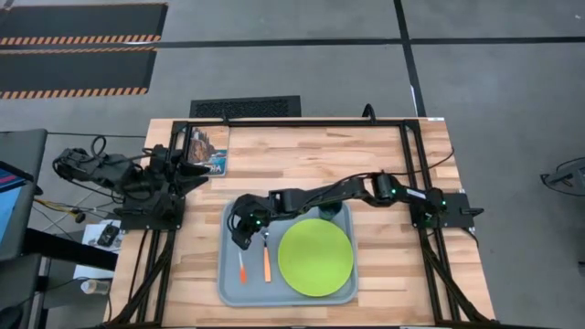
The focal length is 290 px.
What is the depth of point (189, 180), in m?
0.69
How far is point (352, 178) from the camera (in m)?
0.74
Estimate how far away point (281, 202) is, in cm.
78.7
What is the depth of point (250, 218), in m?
0.85
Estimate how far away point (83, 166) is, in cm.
72.9
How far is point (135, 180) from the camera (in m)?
0.68
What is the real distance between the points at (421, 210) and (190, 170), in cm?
70.0
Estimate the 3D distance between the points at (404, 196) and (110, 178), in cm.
71.5
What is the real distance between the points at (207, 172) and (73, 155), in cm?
36.2
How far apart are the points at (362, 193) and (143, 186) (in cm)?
52.6
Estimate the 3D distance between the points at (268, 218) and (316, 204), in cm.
15.1
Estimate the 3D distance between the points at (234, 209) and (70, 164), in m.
0.44
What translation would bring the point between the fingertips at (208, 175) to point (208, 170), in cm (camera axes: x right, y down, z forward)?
-0.4, -1.1, 1.3
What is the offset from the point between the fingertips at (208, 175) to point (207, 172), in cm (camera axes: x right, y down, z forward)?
-0.9, -0.6, 1.5
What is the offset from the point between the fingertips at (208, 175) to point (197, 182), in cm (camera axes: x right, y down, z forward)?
-1.9, 1.7, -2.6
